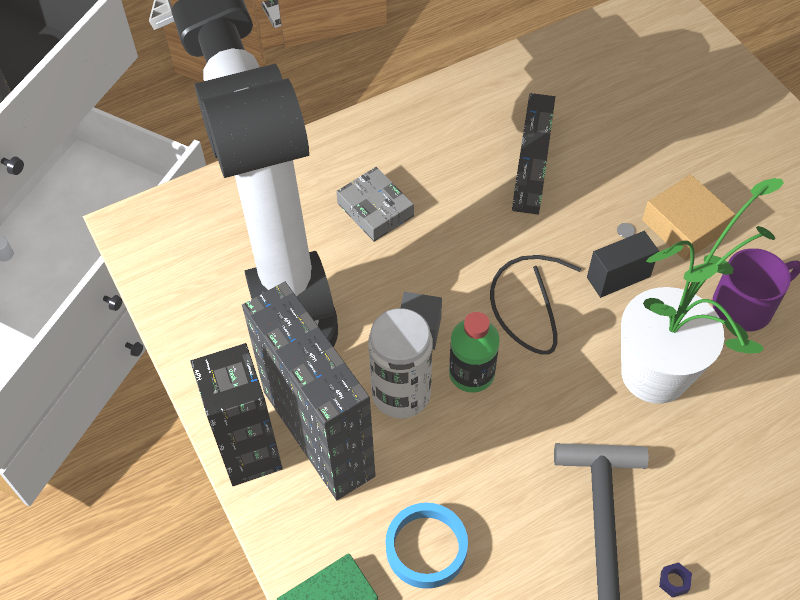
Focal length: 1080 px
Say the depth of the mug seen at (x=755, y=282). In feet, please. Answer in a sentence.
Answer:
The mug seen at (x=755, y=282) has a depth from the camera of 4.7 ft.
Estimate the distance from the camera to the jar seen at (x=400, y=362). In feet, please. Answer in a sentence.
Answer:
The range from the camera to the jar seen at (x=400, y=362) is 4.0 ft.
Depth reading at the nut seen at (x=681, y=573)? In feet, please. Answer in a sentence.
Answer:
In this image, the depth of the nut seen at (x=681, y=573) is roughly 4.0 ft.
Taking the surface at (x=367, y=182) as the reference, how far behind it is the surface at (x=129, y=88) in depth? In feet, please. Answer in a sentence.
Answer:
The distance from the camera to the surface at (x=129, y=88) minus the distance to the surface at (x=367, y=182) comes out to 3.6 ft.
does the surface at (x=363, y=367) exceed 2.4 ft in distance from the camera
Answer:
yes
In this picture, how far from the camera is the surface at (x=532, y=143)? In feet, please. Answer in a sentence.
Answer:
Looking through the camera, the surface at (x=532, y=143) is about 5.0 ft away.
